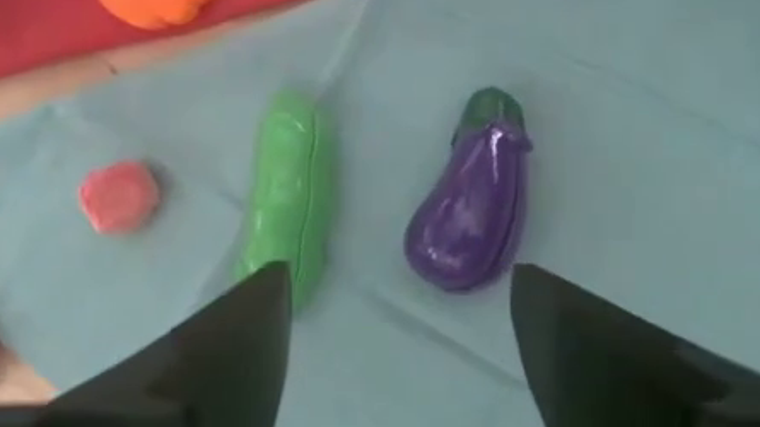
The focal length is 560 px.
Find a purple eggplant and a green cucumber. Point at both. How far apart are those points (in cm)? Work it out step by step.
Purple eggplant: pixel (468, 207), depth: about 18.4 cm
Green cucumber: pixel (287, 219), depth: about 20.2 cm
Gap across the image: about 6.3 cm
Depth gap = 20.2 - 18.4 = 1.8 cm
Total distance = sqrt(gap across the image^2 + depth gap^2) = sqrt(6.3^2 + 1.8^2) = 6.6 cm
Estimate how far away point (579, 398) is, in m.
0.078
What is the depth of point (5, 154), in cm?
26.0
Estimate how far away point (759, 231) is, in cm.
18.4
